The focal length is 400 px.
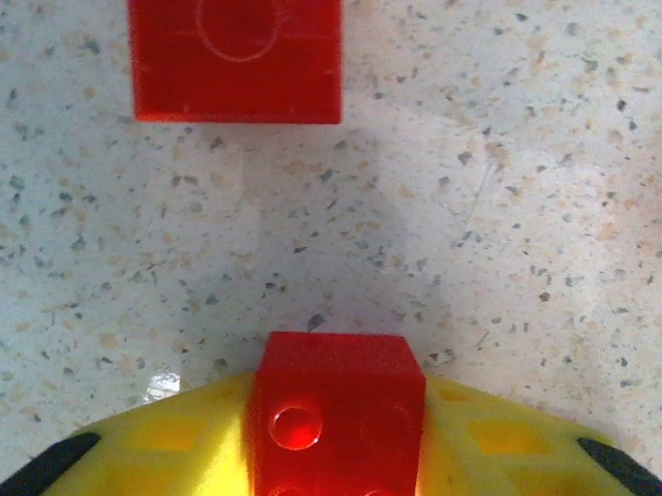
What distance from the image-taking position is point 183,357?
9.1 cm

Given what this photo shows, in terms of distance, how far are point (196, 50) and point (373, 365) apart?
6.2 cm

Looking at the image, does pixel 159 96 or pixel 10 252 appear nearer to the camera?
pixel 159 96

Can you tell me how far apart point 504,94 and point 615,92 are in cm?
2.5

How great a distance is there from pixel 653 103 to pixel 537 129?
27mm

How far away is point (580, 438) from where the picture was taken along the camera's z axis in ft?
0.20

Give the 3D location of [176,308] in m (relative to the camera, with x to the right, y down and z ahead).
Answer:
(-0.034, 0.014, 0.089)

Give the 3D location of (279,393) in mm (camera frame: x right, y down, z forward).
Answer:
(-9, 27, 74)

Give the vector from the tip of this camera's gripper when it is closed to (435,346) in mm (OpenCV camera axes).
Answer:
(23, -11, 1)

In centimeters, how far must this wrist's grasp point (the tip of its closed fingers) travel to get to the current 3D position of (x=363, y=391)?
2.1

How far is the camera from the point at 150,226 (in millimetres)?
86

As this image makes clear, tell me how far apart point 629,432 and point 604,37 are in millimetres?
95

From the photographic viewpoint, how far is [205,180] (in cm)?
8.5

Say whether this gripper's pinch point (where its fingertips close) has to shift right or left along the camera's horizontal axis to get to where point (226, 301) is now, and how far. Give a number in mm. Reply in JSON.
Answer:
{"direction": "left", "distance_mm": 25}

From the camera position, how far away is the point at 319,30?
0.199 ft

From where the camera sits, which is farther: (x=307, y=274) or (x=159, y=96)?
(x=307, y=274)

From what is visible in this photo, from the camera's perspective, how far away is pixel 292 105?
2.44 inches

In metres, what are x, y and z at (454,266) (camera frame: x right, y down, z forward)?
(0.028, 0.004, 0.092)

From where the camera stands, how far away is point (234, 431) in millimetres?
68

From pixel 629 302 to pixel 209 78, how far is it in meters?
0.10

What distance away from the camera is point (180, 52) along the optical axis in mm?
60

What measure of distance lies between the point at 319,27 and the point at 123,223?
57 mm

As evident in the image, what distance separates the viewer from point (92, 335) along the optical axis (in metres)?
0.09
